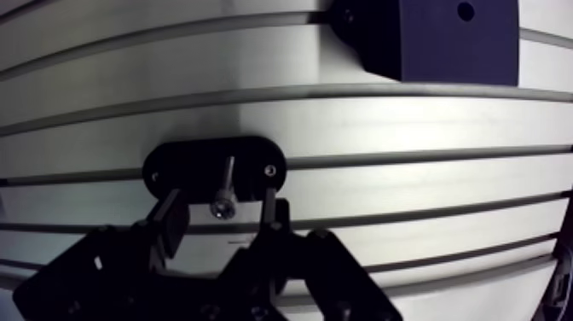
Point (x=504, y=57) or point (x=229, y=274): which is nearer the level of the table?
point (x=504, y=57)
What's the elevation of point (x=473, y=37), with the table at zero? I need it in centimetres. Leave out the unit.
7.1
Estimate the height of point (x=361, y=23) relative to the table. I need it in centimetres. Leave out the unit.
1.6
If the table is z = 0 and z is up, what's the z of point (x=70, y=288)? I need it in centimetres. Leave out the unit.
14.5
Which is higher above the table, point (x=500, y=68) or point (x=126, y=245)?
point (x=126, y=245)
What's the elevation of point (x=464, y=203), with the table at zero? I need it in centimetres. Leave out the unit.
0.0
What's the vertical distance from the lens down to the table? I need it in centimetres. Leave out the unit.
21.7
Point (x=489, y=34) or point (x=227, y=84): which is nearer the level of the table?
point (x=227, y=84)
